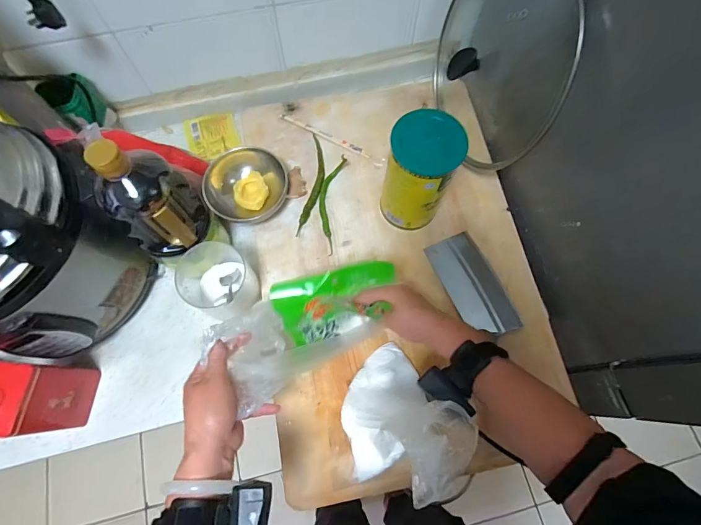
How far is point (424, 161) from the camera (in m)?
0.535
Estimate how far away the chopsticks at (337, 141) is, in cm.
70.5
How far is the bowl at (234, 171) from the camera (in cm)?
64.1
